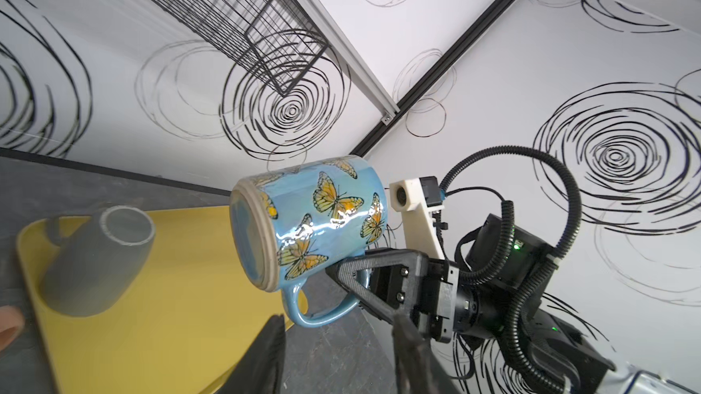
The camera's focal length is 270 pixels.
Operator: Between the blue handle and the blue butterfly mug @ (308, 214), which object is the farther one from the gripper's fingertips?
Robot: the blue handle
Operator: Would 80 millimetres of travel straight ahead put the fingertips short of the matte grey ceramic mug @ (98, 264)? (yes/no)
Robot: yes
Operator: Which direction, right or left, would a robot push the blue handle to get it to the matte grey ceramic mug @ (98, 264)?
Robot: left
